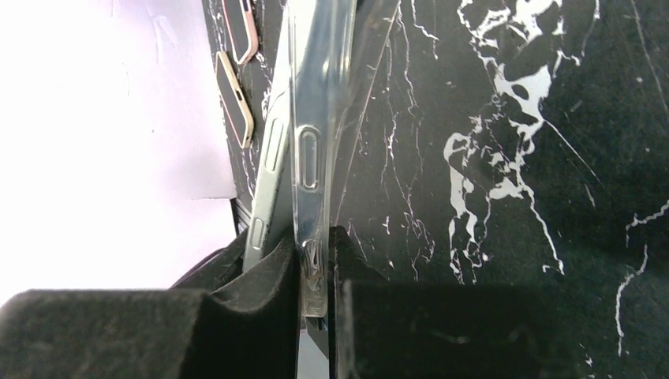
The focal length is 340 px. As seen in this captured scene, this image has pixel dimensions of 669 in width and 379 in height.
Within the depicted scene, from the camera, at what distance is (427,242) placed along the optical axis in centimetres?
24.1

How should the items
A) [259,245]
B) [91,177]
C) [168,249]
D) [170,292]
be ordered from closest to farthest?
1. [170,292]
2. [259,245]
3. [91,177]
4. [168,249]

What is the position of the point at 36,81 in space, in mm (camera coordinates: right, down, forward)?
(-475, -177, 538)

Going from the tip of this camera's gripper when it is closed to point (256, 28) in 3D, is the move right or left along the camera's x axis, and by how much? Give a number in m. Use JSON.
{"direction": "left", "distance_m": 0.088}

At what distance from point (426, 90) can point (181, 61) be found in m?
0.574

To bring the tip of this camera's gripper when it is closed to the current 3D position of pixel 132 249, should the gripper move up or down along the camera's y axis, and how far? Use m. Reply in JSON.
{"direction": "down", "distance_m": 0.093}

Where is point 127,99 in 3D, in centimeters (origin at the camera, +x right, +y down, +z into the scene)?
(-37.1, -16.6, 60.5)

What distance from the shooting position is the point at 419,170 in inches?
9.08

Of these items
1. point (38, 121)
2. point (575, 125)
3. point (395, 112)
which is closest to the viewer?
point (575, 125)

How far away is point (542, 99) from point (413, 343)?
0.158m

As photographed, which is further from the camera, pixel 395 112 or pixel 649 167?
pixel 395 112

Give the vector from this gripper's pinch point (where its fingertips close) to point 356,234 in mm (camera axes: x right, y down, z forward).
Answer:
(28, 21, 176)

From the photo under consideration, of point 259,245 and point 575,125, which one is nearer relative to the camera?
point 259,245

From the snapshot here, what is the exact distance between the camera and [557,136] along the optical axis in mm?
150

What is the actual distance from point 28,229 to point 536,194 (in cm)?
75.2

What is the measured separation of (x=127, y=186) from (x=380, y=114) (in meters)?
0.577

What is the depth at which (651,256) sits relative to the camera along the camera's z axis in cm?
13.1

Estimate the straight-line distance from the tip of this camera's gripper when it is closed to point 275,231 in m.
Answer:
0.034

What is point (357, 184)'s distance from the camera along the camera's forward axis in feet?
0.990

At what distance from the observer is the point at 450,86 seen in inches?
7.55

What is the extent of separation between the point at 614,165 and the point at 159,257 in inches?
29.66

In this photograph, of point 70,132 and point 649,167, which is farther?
point 70,132

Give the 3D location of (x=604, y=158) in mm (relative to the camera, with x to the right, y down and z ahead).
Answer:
(109, -14, 136)

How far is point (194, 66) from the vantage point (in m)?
0.644

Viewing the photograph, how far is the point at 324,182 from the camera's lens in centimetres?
10.5

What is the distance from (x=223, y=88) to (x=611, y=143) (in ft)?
1.779

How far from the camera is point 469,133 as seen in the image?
0.620 ft
